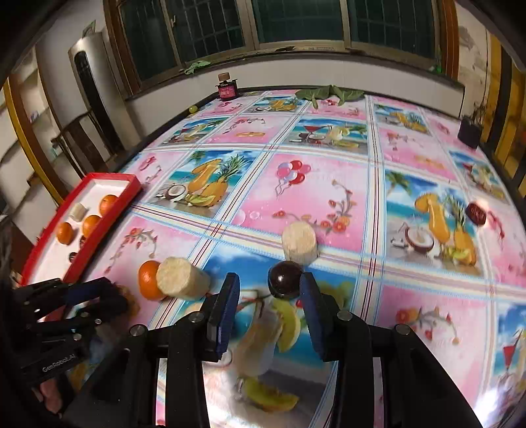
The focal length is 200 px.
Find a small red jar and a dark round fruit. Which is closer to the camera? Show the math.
Small red jar: at (227, 89), depth ≈ 49.1 cm
Dark round fruit: at (284, 279), depth ≈ 13.5 cm
Comparison: 13.5 < 49.1
Answer: dark round fruit
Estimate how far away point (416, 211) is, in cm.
17.3
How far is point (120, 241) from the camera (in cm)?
20.6
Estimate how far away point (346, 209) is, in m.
0.187
